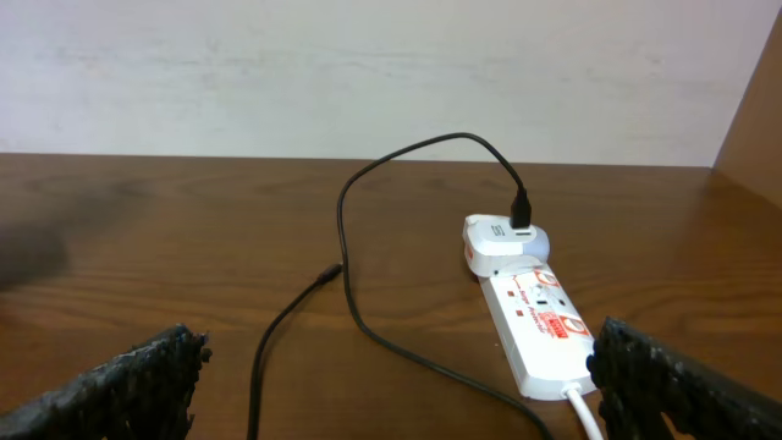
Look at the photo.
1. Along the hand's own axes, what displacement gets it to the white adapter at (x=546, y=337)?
It's 11.3 cm to the right, 12.4 cm down and 15.0 cm forward in the gripper's frame.
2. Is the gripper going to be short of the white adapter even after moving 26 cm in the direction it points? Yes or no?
No.
